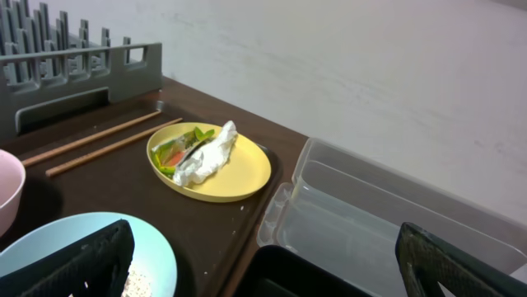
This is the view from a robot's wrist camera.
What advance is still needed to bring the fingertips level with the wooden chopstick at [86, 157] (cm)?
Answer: Approximately 22.8cm
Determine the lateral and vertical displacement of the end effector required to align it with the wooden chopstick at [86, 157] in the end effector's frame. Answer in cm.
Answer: 22.4cm to the left; 8.2cm down
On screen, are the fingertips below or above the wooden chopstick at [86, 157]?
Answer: Below
